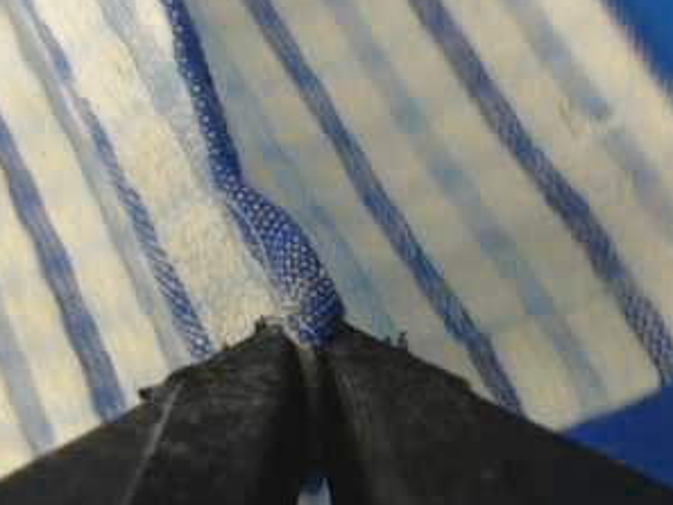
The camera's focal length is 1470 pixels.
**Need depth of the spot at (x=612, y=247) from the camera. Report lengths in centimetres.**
24.1 centimetres

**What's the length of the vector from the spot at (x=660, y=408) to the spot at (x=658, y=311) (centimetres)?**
1.6 centimetres

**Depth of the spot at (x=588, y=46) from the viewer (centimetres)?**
24.9 centimetres

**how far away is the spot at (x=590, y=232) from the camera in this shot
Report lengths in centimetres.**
24.2 centimetres

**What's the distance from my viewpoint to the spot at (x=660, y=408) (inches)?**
9.4 inches

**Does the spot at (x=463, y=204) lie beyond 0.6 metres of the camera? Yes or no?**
no

